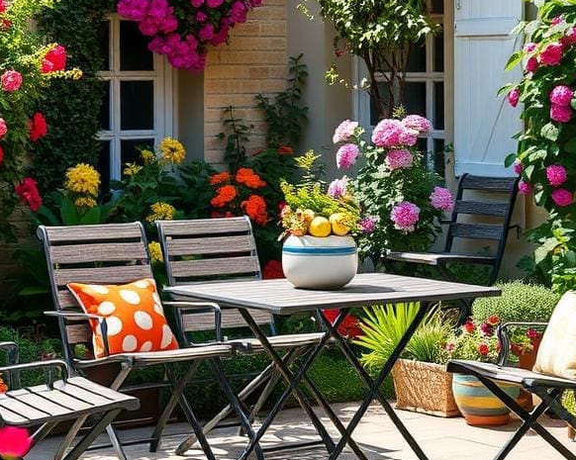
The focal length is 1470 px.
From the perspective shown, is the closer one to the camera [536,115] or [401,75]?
[536,115]

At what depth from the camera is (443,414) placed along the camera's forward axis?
7508 millimetres

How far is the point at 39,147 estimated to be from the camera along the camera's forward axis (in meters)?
9.07

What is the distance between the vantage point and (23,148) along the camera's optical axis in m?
7.97

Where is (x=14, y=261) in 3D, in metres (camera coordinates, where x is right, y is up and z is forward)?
(-1.65, -0.19, 8.90)

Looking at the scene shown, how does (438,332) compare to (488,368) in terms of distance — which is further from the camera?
(438,332)

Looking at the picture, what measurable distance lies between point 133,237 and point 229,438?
1.11 meters

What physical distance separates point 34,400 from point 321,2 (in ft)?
16.3

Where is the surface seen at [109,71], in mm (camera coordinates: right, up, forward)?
(-1186, 1051, 9809)

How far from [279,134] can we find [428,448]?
382cm

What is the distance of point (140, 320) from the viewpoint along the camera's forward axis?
6.34 metres

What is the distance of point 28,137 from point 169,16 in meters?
1.68

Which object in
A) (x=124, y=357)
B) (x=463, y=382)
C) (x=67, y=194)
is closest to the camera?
(x=124, y=357)

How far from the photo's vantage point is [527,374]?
5.46 m

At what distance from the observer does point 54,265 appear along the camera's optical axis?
643 centimetres

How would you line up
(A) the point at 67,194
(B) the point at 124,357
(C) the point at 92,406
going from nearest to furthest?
1. (C) the point at 92,406
2. (B) the point at 124,357
3. (A) the point at 67,194

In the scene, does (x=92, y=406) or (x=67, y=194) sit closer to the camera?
(x=92, y=406)

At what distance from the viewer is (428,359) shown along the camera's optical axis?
24.8 feet

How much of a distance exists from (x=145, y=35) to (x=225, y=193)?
1267mm

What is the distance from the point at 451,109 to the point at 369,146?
23.5 inches

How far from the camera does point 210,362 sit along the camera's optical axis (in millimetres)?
6746

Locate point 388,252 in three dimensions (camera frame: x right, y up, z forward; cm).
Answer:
(60, -14, 884)

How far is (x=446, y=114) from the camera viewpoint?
9396mm
